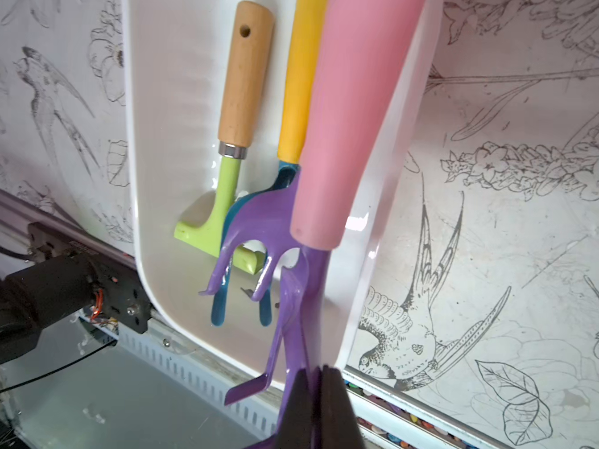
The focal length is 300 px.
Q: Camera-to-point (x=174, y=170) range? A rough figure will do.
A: 22 centimeters from the camera.
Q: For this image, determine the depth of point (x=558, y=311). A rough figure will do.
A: 17 centimeters.
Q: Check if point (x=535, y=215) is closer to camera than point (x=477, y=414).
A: Yep
